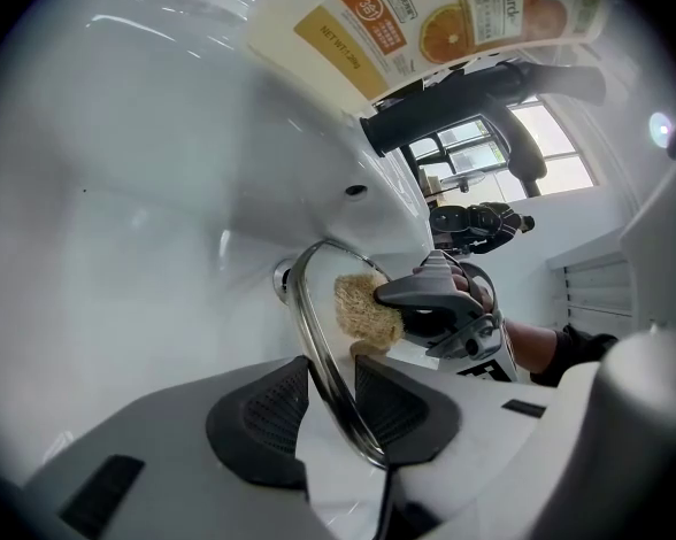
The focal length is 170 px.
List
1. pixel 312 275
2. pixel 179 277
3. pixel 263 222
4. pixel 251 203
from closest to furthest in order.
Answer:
pixel 179 277
pixel 251 203
pixel 263 222
pixel 312 275

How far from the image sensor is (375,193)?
0.170m

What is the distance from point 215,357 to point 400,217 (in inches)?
10.28

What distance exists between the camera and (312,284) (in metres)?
0.232

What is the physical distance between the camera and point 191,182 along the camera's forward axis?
99 millimetres

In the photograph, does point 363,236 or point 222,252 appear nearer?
point 222,252

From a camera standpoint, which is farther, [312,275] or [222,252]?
[312,275]

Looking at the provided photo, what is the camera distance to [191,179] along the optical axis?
0.097 m

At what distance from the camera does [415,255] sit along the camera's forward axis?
34.4 centimetres

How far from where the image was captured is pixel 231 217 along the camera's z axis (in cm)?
14.5

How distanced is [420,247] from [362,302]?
9.21 inches

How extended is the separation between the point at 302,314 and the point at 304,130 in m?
0.122

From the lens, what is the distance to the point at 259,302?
0.542 ft

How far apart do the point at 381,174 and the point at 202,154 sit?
0.150 metres

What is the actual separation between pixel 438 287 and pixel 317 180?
0.475 feet

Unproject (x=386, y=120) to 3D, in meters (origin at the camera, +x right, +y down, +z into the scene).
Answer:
(0.046, -0.138, 0.129)

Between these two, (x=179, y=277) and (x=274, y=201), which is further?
(x=274, y=201)

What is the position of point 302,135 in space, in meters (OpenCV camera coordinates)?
(-0.023, -0.091, 0.099)

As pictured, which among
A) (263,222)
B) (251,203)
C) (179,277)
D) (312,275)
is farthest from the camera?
(312,275)

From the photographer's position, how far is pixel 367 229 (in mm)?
232

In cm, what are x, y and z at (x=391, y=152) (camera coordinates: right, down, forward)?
(7.6, -16.7, 21.5)

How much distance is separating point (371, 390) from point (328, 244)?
195 mm

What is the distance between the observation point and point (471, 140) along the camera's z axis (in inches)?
111.78
